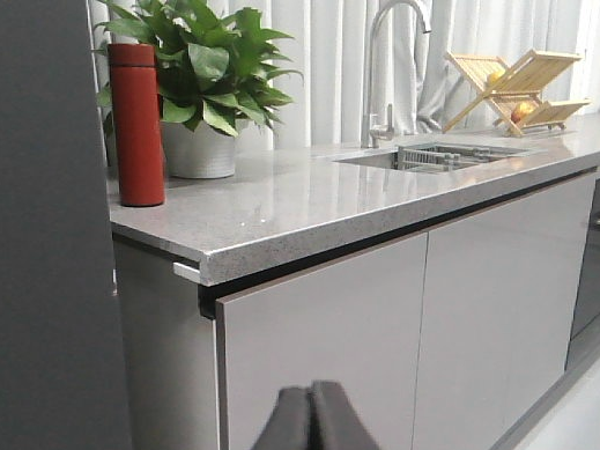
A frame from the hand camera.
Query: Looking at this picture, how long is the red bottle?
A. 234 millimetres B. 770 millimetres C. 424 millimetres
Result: A. 234 millimetres
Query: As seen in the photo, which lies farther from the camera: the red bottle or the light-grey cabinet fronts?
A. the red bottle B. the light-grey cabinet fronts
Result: B. the light-grey cabinet fronts
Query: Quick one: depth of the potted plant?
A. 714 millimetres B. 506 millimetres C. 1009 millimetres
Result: C. 1009 millimetres
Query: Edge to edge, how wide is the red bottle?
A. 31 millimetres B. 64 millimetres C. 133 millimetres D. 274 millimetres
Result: B. 64 millimetres
